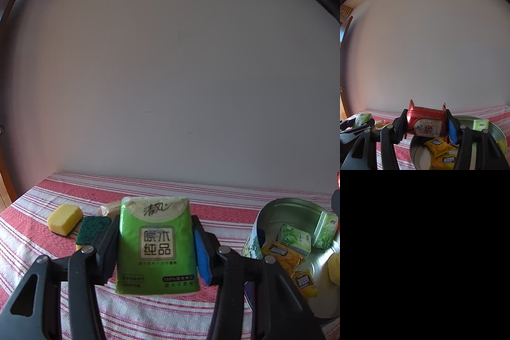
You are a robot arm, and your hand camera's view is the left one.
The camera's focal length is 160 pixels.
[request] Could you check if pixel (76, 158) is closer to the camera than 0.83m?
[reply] yes
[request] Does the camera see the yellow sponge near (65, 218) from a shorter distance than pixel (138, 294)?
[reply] no
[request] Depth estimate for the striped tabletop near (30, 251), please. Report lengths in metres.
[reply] about 0.173m
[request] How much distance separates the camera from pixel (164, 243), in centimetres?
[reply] about 8.7cm
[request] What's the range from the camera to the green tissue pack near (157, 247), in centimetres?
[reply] about 8.6cm
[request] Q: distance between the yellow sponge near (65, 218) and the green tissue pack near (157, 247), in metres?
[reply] about 0.234m
